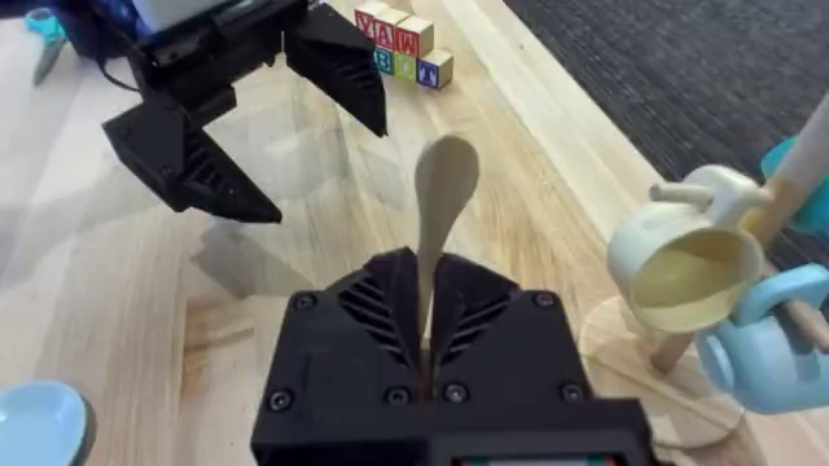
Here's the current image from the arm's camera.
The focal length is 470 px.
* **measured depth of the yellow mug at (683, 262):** 0.224 metres
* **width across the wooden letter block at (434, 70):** 0.038 metres
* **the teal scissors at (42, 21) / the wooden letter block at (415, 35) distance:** 0.509 metres
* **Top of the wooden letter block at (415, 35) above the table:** 0.060 metres
